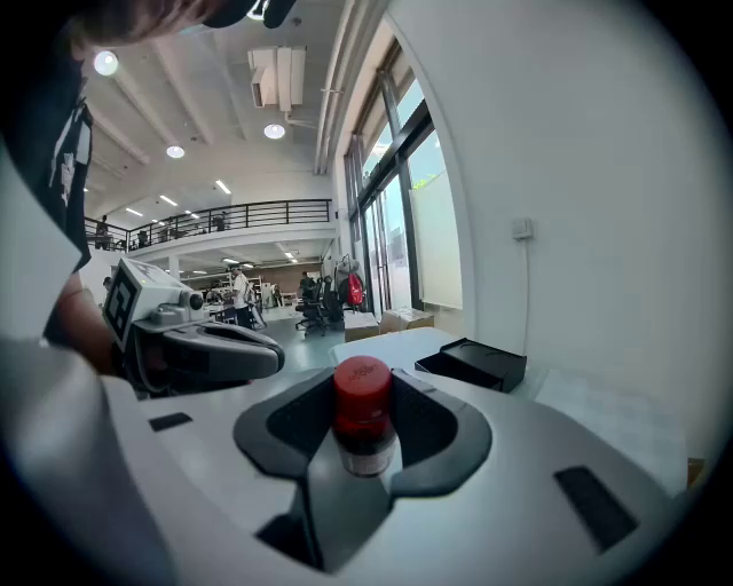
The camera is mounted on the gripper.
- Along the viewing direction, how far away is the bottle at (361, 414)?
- About 7.9cm.
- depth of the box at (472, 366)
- About 42.1cm.
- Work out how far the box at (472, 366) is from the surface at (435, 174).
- About 172.9cm.
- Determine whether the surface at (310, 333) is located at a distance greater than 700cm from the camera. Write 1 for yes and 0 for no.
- 0
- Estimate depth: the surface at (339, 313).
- About 360.5cm.
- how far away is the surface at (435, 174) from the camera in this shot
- About 145.3cm.
